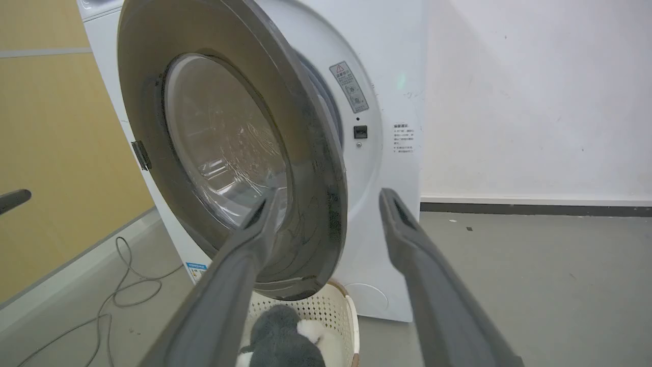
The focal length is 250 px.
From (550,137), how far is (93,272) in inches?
67.31

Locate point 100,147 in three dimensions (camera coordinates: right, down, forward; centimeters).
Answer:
(-88.9, -13.2, 95.5)

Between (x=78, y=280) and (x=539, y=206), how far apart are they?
1.725m

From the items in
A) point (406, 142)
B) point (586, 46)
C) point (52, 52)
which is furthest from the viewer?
point (52, 52)

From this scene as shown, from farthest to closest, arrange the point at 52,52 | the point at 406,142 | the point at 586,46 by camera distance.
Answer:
the point at 52,52
the point at 586,46
the point at 406,142

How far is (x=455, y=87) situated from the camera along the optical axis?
79.6 cm

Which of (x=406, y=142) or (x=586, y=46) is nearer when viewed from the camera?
(x=406, y=142)

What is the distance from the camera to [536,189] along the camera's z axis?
864 millimetres

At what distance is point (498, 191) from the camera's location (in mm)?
899

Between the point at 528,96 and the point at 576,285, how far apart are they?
21.98 inches

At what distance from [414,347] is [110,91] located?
2.763ft

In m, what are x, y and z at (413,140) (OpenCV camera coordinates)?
(0.137, -0.063, 0.385)

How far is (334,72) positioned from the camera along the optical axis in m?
0.388

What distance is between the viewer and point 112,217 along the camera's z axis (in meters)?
1.008

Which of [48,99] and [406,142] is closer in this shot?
[406,142]

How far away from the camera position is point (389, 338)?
22.76 inches

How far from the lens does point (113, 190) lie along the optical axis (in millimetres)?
1008

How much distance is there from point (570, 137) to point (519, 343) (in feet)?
2.188

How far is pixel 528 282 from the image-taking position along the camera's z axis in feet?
2.176

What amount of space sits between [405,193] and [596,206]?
36.37 inches

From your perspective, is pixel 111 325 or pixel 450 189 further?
pixel 450 189

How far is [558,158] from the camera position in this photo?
80.9 cm

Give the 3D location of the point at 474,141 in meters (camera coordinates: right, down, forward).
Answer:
(0.511, -0.136, 0.848)
